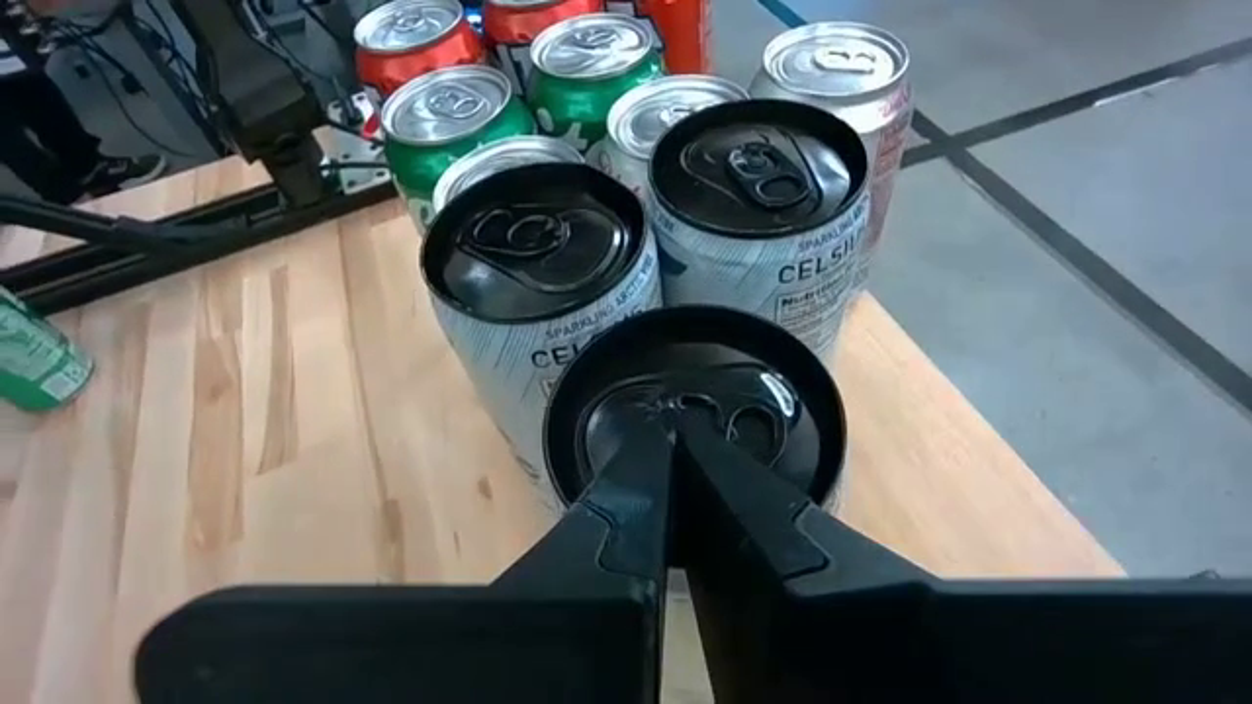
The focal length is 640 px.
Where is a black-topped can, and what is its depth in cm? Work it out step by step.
Position in the image: (540, 247)
Edges: (468, 369), (658, 268)
Apparent size = √((658 − 468)² + (369 − 268)²) = 215 px
Actual size ≈ 5.0 cm
Depth = focal length × actual size / apparent size = 640 × 5.0 / 215 = 14.9 cm
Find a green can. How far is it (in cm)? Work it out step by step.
Position in the image: (454, 110)
Edges: (394, 174), (504, 77)
Apparent size = √((504 − 394)² + (174 − 77)²) = 147 px
Actual size ≈ 6.0 cm
Depth = focal length × actual size / apparent size = 640 × 6.0 / 147 = 26.1 cm
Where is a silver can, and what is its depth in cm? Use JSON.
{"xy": [675, 96], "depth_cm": 24.3}
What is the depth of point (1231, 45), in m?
1.951
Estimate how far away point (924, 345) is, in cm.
144.6
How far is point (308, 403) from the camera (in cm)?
51.2
